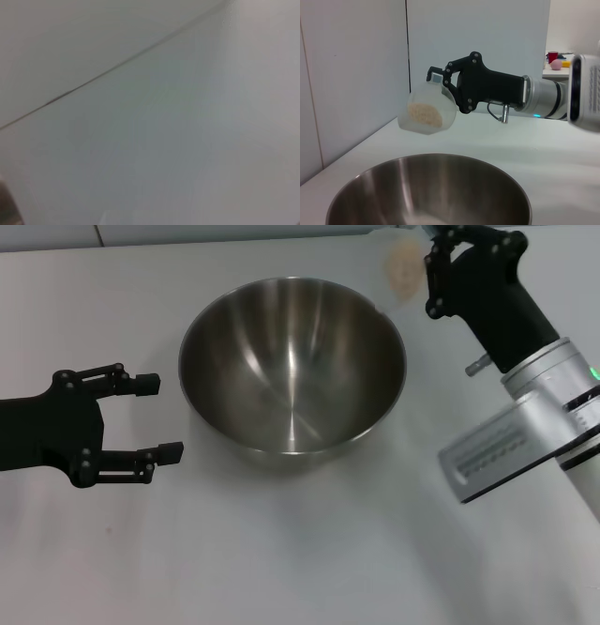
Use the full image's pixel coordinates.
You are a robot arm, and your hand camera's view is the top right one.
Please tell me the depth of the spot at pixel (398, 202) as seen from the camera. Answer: 39.1 cm
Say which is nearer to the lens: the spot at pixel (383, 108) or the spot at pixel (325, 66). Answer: the spot at pixel (325, 66)
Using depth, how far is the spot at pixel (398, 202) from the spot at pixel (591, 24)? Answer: 238.8 cm
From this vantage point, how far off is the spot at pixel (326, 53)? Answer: 54.3 cm
